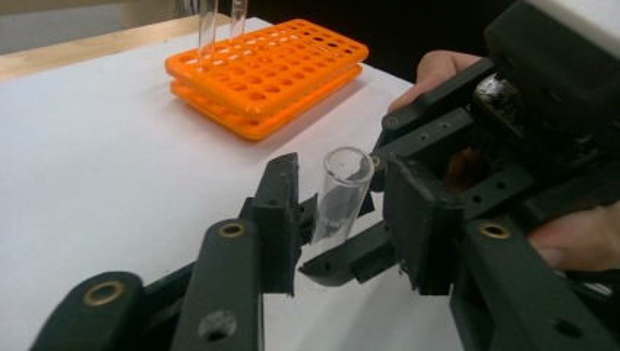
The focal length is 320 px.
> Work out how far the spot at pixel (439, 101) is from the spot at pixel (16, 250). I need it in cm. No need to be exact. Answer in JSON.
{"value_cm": 26}
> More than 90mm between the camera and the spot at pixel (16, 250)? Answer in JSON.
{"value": true}
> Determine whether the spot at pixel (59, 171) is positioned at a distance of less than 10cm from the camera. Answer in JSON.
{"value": false}
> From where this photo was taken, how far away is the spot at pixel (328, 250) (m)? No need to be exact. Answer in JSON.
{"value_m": 0.12}
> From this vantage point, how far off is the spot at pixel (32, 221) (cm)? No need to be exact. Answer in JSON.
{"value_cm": 21}
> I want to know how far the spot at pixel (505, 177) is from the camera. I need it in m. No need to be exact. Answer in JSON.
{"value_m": 0.11}
